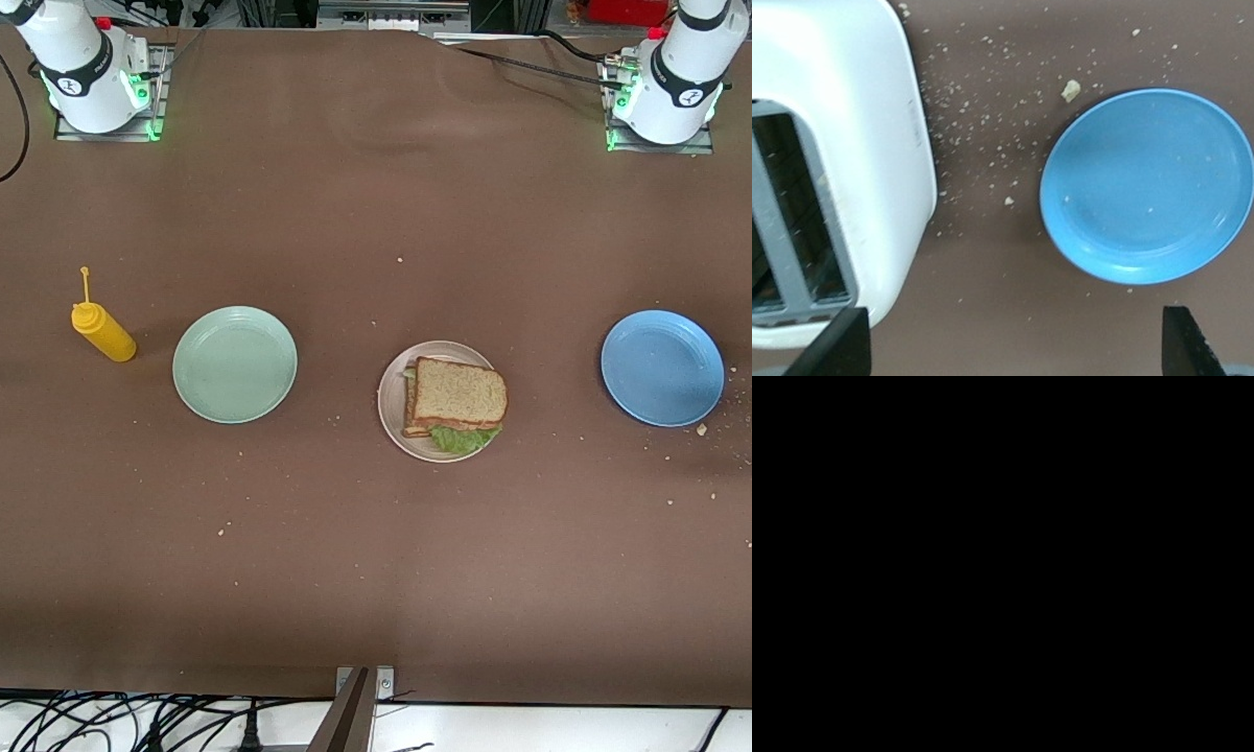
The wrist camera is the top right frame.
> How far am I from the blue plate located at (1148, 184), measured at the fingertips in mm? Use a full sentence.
The gap from the gripper tips to the blue plate located at (1148, 184) is around 324 mm.
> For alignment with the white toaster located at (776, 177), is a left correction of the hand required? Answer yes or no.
yes
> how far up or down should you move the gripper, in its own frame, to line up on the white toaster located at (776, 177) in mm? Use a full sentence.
In the eye-in-hand camera, the up/down gap between the gripper's aim and the white toaster located at (776, 177) is 23 mm up.
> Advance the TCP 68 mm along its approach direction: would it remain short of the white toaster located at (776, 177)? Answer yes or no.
yes
